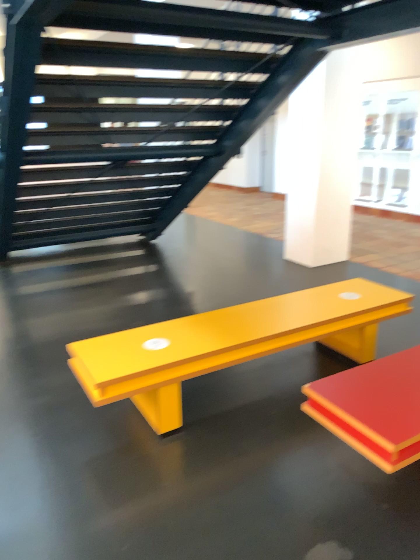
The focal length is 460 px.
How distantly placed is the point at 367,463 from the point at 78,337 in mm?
2335

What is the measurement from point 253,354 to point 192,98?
2367mm

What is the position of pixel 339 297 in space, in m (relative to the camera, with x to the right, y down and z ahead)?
(0.92, 0.17, 3.27)

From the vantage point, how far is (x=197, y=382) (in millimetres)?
2904

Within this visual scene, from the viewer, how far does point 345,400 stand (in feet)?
6.59

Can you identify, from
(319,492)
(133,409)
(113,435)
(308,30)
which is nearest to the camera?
(319,492)

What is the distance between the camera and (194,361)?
8.04ft

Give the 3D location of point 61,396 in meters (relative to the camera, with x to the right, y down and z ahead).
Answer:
(-0.91, 0.76, 2.86)

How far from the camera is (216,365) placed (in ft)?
8.24

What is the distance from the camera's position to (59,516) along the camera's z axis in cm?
198

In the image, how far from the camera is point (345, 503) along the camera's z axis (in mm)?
2023

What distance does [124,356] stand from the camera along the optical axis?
7.90ft

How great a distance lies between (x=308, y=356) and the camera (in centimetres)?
335

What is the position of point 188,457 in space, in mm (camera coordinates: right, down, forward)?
(-106, 924, 2332)

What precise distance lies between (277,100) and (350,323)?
6.54ft

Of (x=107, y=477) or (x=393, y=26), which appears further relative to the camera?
(x=393, y=26)

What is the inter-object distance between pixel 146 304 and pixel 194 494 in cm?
248

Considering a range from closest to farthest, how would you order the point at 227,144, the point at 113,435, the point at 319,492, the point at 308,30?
the point at 319,492 < the point at 113,435 < the point at 308,30 < the point at 227,144

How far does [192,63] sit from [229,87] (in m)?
0.50

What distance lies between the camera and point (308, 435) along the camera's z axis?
8.16ft

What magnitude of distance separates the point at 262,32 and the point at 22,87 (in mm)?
1572

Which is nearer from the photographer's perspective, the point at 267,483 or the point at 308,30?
the point at 267,483

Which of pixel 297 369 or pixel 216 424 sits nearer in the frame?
pixel 216 424
